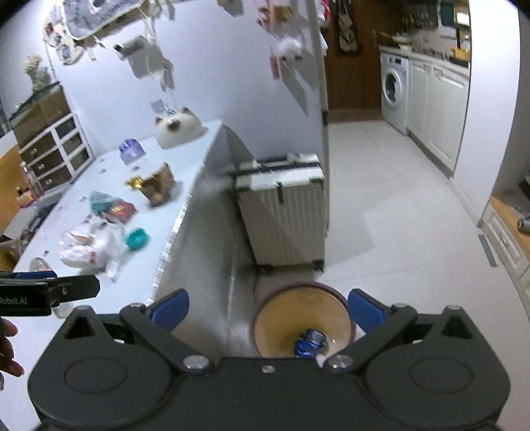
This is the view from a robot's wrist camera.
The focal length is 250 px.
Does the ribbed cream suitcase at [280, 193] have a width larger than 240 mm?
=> Yes.
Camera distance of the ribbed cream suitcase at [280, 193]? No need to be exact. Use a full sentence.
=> From where the picture was taken, the ribbed cream suitcase at [280, 193] is about 916 mm away.
